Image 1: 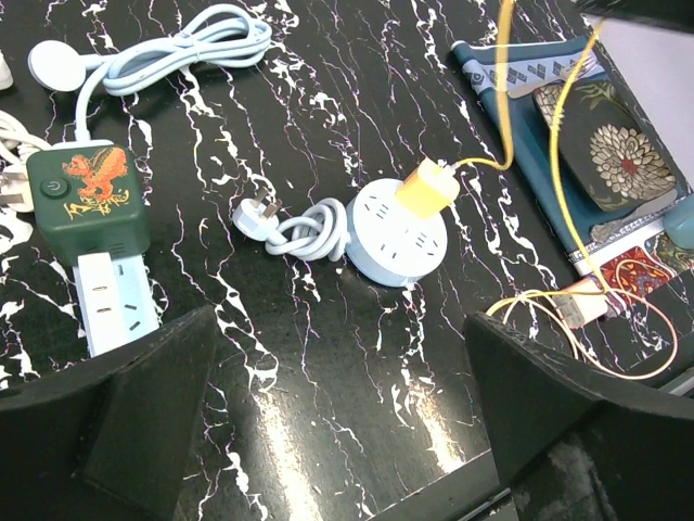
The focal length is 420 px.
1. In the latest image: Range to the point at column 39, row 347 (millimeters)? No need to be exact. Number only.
285
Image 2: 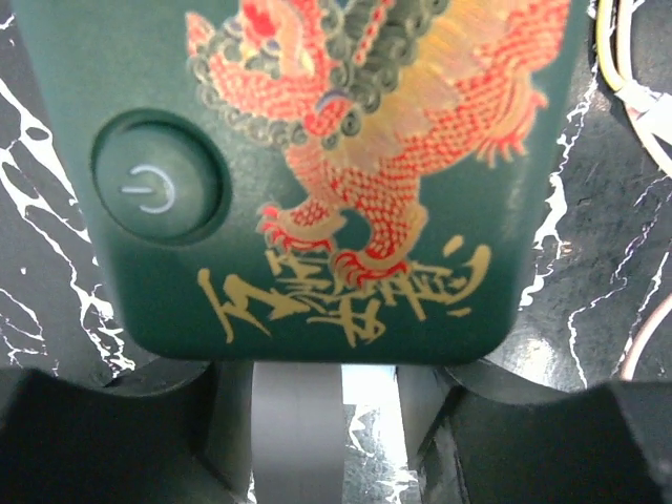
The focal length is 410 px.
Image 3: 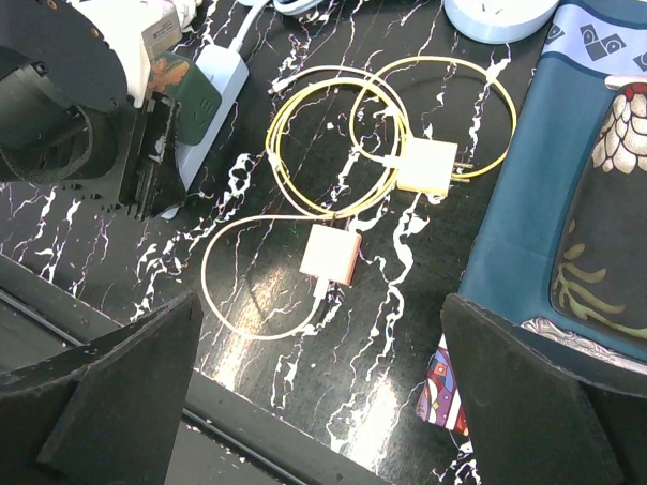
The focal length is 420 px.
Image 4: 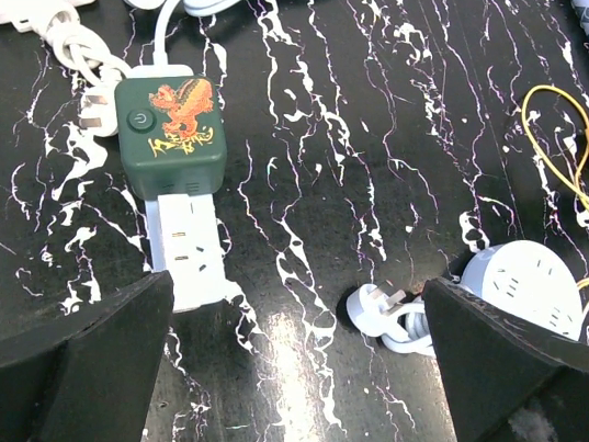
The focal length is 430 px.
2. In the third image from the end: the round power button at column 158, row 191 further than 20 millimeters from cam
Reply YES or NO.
YES
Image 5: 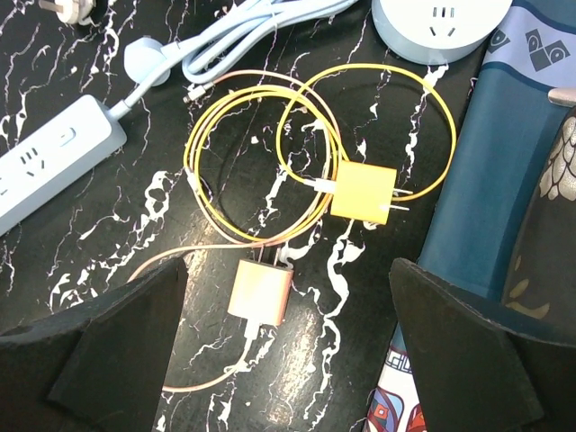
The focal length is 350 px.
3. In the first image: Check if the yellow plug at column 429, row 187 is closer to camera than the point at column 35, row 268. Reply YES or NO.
NO
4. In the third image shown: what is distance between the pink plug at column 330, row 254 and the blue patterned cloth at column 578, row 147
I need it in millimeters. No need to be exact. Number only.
221
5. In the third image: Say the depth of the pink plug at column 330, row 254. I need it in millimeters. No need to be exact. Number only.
345
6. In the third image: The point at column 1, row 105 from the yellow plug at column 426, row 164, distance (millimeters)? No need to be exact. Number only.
275
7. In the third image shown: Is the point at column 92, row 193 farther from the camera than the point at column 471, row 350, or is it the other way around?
point at column 92, row 193
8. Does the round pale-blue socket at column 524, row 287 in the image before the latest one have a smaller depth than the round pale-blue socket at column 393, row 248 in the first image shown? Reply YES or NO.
YES
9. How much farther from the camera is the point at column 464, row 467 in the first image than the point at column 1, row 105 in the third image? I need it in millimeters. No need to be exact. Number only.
170
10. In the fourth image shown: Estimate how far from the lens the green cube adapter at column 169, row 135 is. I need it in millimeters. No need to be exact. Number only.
237
